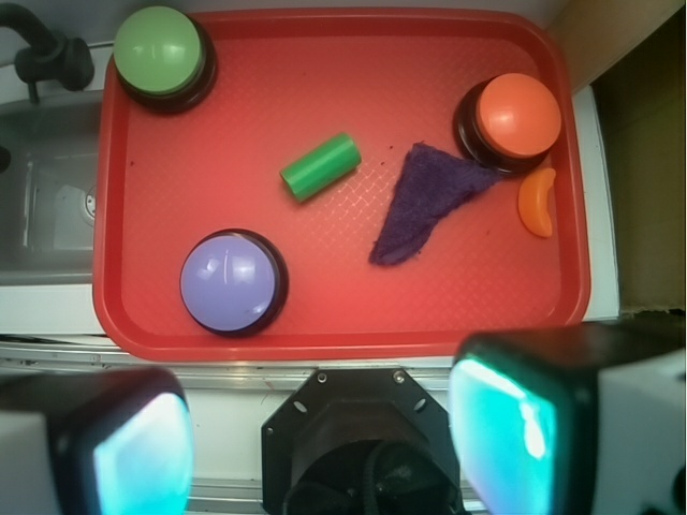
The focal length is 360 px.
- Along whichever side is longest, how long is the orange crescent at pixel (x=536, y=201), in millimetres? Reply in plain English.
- The estimate for the length of the orange crescent at pixel (x=536, y=201) is 62 millimetres.
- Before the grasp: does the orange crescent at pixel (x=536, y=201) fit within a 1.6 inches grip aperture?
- Yes.
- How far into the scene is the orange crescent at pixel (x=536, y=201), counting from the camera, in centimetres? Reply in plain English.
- Looking through the camera, the orange crescent at pixel (x=536, y=201) is about 32.1 centimetres away.
